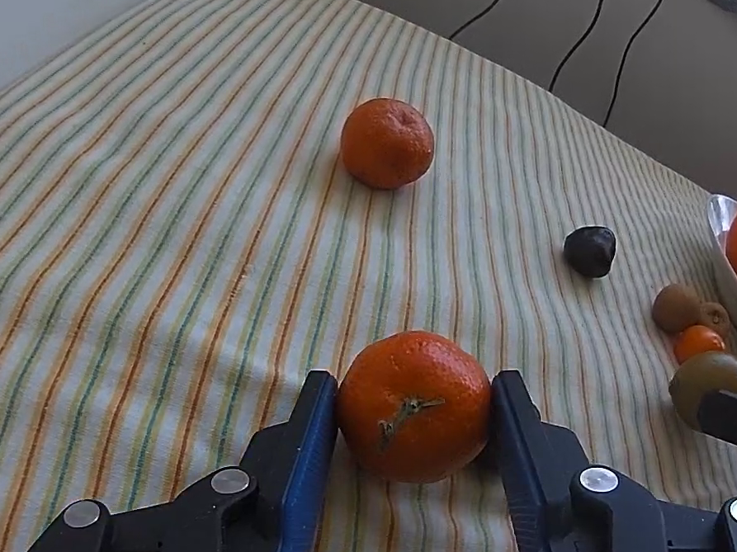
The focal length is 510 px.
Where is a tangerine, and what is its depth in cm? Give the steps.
Pixel: (413, 396)
Edges: (336, 402), (489, 410)
Size in the image = sqrt((489 - 336)^2 + (410 - 402)^2) = 153 px
Actual size: about 3.4 cm
Depth = focal length * actual size / size in the image = 510 * 3.4 / 153 = 11.3 cm
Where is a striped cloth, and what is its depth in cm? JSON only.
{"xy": [110, 280], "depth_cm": 12.8}
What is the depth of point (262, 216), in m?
0.171
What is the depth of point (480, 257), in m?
0.212
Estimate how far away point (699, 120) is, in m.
0.546
